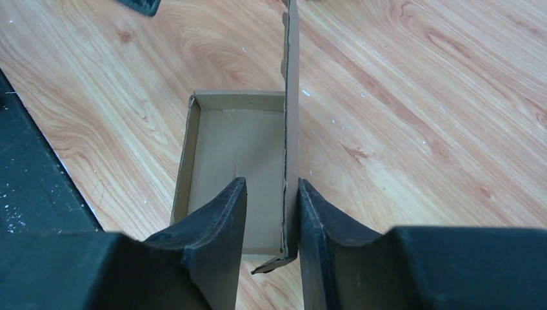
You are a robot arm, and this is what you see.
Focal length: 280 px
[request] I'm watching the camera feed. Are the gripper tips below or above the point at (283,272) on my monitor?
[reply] Above.
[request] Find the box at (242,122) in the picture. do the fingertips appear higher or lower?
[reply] Lower.
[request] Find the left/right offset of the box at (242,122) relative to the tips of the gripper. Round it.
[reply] 2 centimetres to the left.
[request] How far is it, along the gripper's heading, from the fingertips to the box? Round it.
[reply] 10 centimetres.
